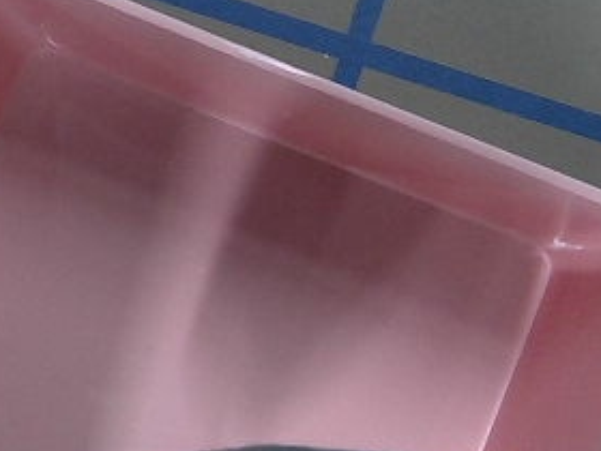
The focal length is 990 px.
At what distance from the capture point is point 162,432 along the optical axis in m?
0.386

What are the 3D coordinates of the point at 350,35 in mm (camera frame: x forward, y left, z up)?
(395, -20, 76)

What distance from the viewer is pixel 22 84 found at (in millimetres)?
380

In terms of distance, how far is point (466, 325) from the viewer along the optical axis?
1.292ft

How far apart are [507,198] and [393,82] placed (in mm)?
83

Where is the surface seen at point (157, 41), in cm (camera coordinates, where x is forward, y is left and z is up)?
(30.9, 4.5, 5.8)

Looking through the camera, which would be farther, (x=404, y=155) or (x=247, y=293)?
(x=247, y=293)

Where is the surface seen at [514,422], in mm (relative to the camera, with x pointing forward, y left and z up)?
(378, -79, -73)

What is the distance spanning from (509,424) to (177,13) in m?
0.204

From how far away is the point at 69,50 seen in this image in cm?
37.7

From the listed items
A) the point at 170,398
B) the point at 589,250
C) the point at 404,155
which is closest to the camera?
the point at 404,155

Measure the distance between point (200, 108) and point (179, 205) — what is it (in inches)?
1.52

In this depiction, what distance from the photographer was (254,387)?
0.388 metres

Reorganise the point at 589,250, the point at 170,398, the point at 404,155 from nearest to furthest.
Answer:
the point at 404,155
the point at 589,250
the point at 170,398

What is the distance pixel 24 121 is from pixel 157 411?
0.124 metres

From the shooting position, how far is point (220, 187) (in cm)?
38.8

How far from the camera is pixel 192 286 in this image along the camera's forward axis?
15.23 inches

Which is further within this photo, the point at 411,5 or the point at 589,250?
the point at 411,5

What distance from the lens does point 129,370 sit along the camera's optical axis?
38.5 centimetres

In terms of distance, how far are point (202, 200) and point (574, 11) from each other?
0.166 meters

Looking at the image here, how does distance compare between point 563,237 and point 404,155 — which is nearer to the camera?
point 404,155

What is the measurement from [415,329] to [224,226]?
0.278ft

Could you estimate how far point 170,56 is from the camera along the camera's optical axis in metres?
0.323
